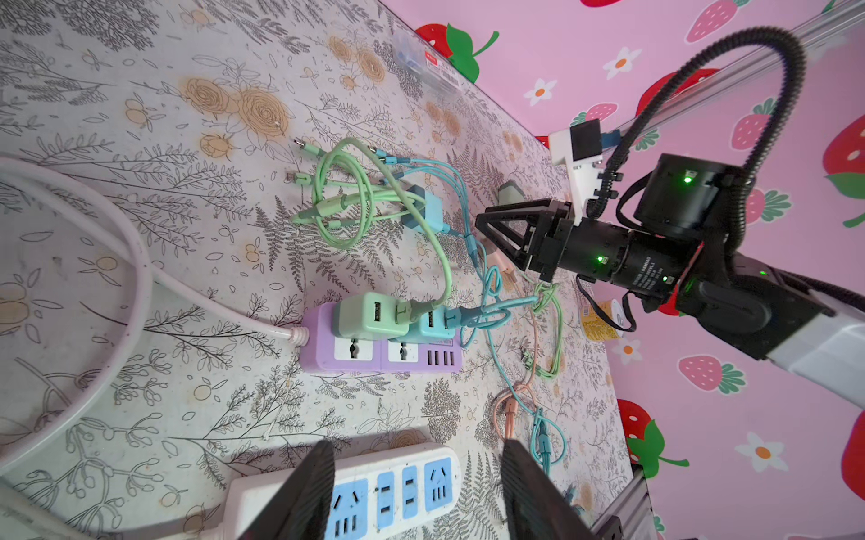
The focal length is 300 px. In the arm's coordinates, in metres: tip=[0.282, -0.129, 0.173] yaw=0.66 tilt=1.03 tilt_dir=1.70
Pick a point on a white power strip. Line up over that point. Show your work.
White power strip: at (407, 480)
Going straight down, the gripper lands at: (263, 432)
Error right in the image: about 0.109 m
Error up in the image: about -0.038 m
Image right, in the arm's axes = (cos(yaw), sin(yaw)) = (cos(0.66), sin(0.66)) = (0.790, 0.613)
Image up, in the arm's axes = (-sin(yaw), cos(yaw)) = (-0.613, 0.790)
Move = error right * image right + error up * image up = 0.109 * (0.790, 0.613) + (-0.038) * (-0.613, 0.790) = (0.109, 0.037) m
Goal = tip + move = (0.282, -0.129) + (0.109, 0.037) = (0.391, -0.092) m
Distance to move = sqrt(0.109^2 + 0.037^2) = 0.115 m
Lined up to begin with (within 0.02 m)? 0.115 >= 0.02, so no
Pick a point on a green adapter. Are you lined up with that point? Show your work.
Green adapter: at (365, 313)
Going straight down, the gripper lands at: (263, 432)
Error right in the image: about 0.031 m
Error up in the image: about 0.069 m
Image right, in the arm's axes = (cos(yaw), sin(yaw)) = (cos(0.66), sin(0.66)) = (0.790, 0.613)
Image up, in the arm's axes = (-sin(yaw), cos(yaw)) = (-0.613, 0.790)
Move = error right * image right + error up * image up = 0.031 * (0.790, 0.613) + 0.069 * (-0.613, 0.790) = (-0.018, 0.074) m
Goal = tip + move = (0.282, -0.129) + (-0.018, 0.074) = (0.264, -0.055) m
Distance to move = sqrt((-0.018)^2 + 0.074^2) = 0.076 m
Lined up (within 0.02 m)? 0.076 >= 0.02, so no
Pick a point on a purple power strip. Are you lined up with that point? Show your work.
Purple power strip: at (439, 357)
Going straight down, the gripper lands at: (263, 432)
Error right in the image: about 0.145 m
Error up in the image: about 0.057 m
Image right, in the arm's axes = (cos(yaw), sin(yaw)) = (cos(0.66), sin(0.66)) = (0.790, 0.613)
Image up, in the arm's axes = (-sin(yaw), cos(yaw)) = (-0.613, 0.790)
Move = error right * image right + error up * image up = 0.145 * (0.790, 0.613) + 0.057 * (-0.613, 0.790) = (0.080, 0.134) m
Goal = tip + move = (0.282, -0.129) + (0.080, 0.134) = (0.362, 0.005) m
Distance to move = sqrt(0.080^2 + 0.134^2) = 0.156 m
Lined up (within 0.02 m)? 0.156 >= 0.02, so no
